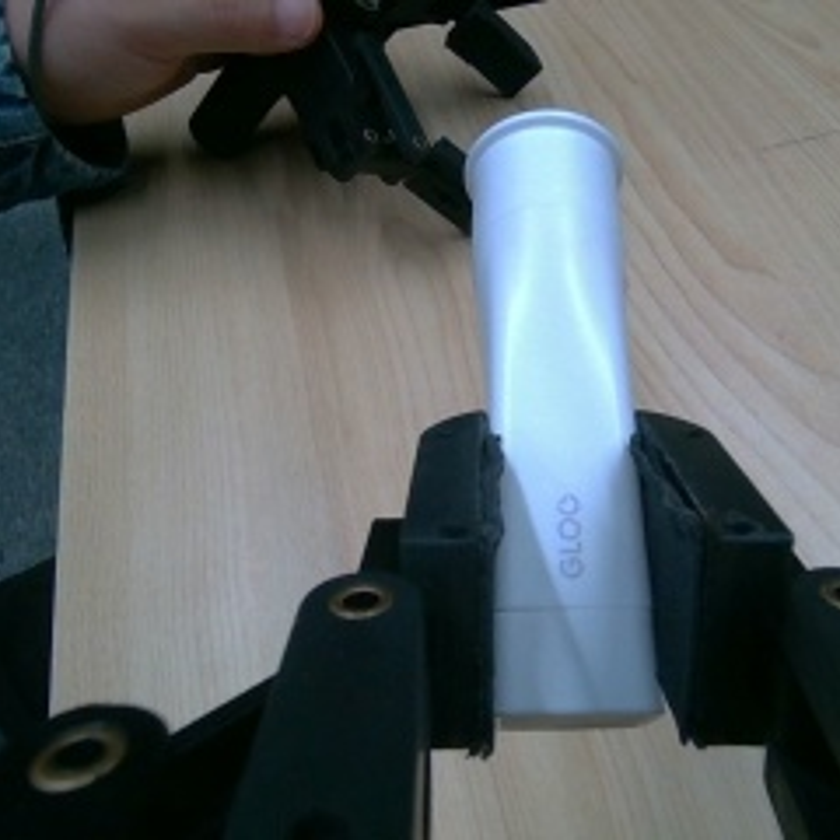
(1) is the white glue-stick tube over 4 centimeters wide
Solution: no
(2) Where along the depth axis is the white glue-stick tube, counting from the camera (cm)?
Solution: 7.9 centimeters
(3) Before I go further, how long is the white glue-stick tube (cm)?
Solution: 7.3 centimeters
